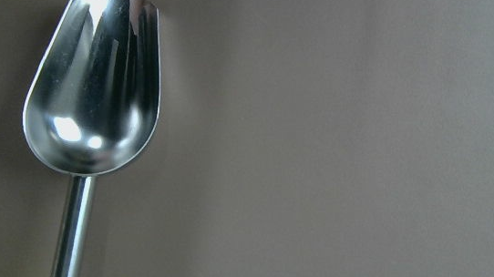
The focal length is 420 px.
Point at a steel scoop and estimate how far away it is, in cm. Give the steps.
Pixel: (93, 83)
Edges: (21, 120), (122, 166)
Apparent size = sqrt((122 - 21)^2 + (166 - 120)^2) = 111 px
Real size ≈ 8.1 cm
Distance = focal length * real size / apparent size = 420 * 8.1 / 111 = 30.6 cm
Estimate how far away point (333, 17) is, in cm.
35.6
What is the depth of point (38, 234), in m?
0.34
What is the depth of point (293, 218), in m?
0.35
